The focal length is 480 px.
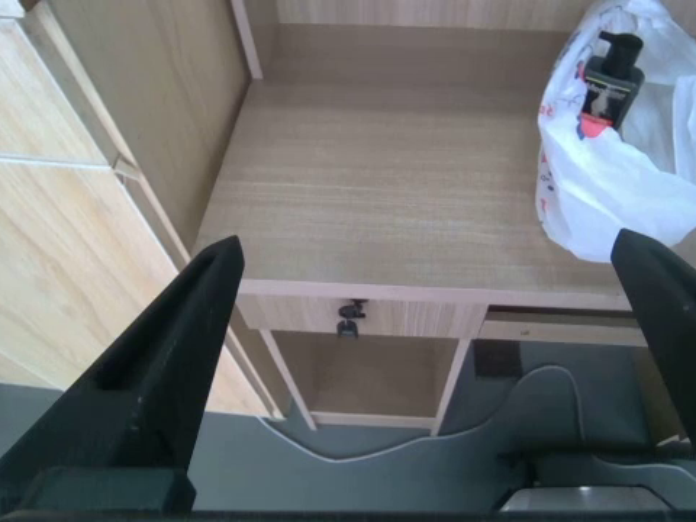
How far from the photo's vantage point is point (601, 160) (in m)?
0.42

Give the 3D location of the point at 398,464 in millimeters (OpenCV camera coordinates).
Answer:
(111, 451, 1057)

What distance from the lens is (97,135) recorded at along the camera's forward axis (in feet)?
1.39

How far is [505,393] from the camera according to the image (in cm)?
113.3

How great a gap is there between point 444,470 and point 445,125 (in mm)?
767

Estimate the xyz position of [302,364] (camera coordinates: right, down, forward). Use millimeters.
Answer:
(-85, 196, 918)

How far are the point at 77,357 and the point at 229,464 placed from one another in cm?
40.2

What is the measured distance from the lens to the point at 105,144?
0.43 metres

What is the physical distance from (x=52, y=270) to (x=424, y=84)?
21.25 inches

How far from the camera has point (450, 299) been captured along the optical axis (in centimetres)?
49.2

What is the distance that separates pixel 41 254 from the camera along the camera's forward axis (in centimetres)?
59.7

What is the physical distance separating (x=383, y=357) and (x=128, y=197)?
0.72 meters

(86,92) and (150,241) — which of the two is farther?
(150,241)

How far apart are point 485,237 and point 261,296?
257 mm

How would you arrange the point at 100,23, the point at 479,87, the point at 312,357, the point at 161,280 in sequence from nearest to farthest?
the point at 100,23 → the point at 161,280 → the point at 479,87 → the point at 312,357

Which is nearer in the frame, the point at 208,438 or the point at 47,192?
the point at 47,192

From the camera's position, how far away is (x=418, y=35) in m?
0.74

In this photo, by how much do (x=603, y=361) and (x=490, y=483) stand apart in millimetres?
427

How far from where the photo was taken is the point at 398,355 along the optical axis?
3.553ft

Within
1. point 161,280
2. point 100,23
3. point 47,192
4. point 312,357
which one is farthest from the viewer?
point 312,357

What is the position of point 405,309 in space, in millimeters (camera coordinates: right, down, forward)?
(65, 56, 546)

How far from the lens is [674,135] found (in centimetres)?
52.2

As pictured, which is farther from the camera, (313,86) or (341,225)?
(313,86)
